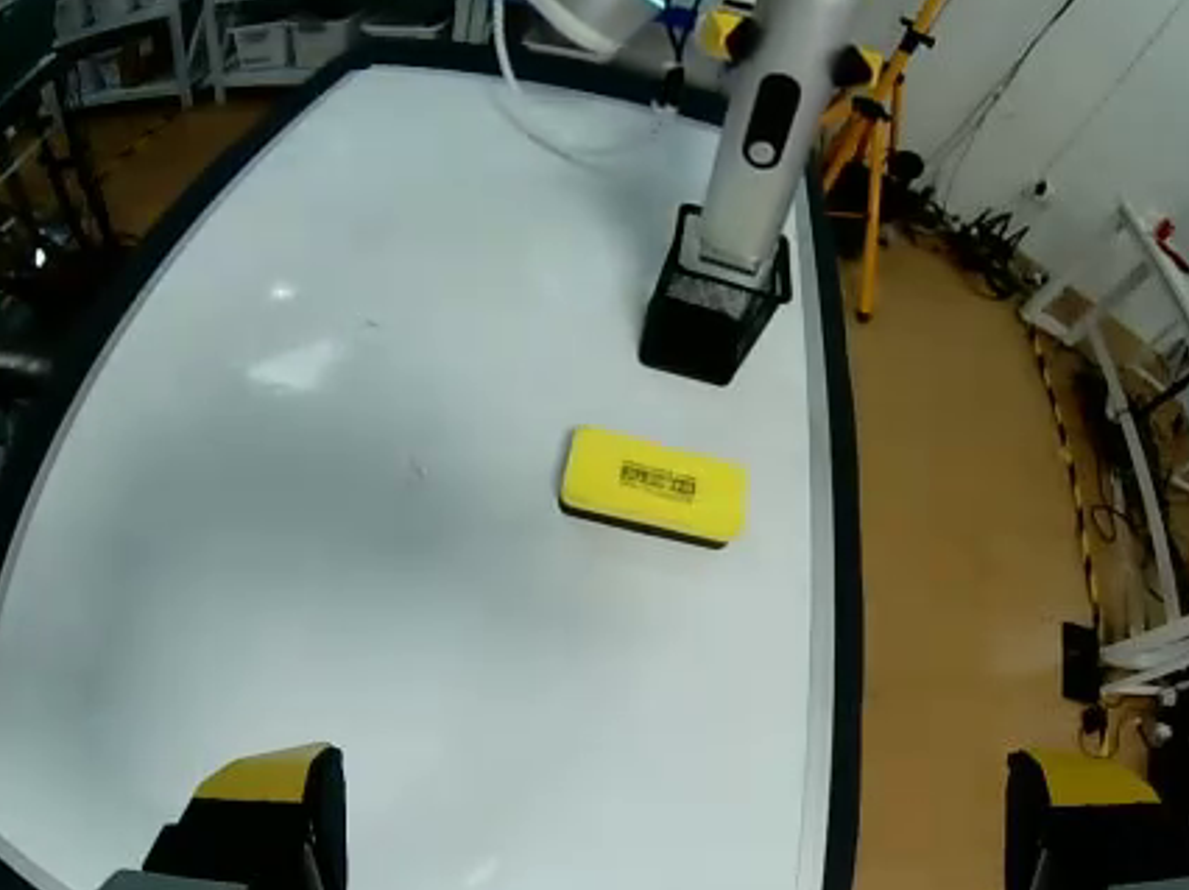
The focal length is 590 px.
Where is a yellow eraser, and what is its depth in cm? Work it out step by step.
Position in the image: (621, 478)
Opposite edges: (565, 466), (744, 510)
Span in pixels = √((744 − 565)² + (510 − 466)²) = 184 px
Real span ≈ 10.9 cm
Distance from the camera = focal length × real span ÷ span in pixels = 590 × 10.9 ÷ 184 = 35.0 cm
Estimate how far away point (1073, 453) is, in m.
1.86
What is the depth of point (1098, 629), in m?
1.53
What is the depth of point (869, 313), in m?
1.73
